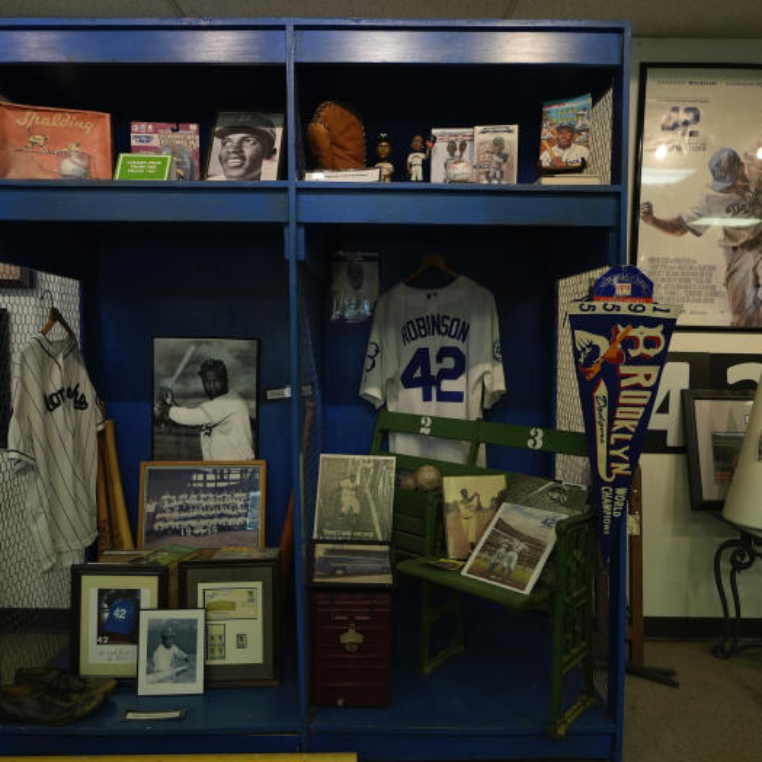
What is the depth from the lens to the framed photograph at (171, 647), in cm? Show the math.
Opposite edges: (172, 608), (172, 696)
True size across the line of sight ≈ 31.0 cm
Size in the image = 696 - 608 = 88 px
Focal length ≈ 600 px
Depth = focal length × true size / size in the image = 600 × 31.0 / 88 = 211.4 cm
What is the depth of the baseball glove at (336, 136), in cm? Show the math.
Opposite edges: (336, 101), (336, 171)
True size across the line of sight ≈ 24.7 cm
Size in the image = 171 - 101 = 70 px
Depth = focal length × true size / size in the image = 600 × 24.7 / 70 = 211.7 cm
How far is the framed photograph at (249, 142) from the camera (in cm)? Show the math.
Opposite edges: (209, 147), (281, 146)
True size across the line of sight ≈ 25.6 cm
Size in the image = √((281 - 209)² + (147 - 146)²) = 72 px
Depth = focal length × true size / size in the image = 600 × 25.6 / 72 = 213.3 cm
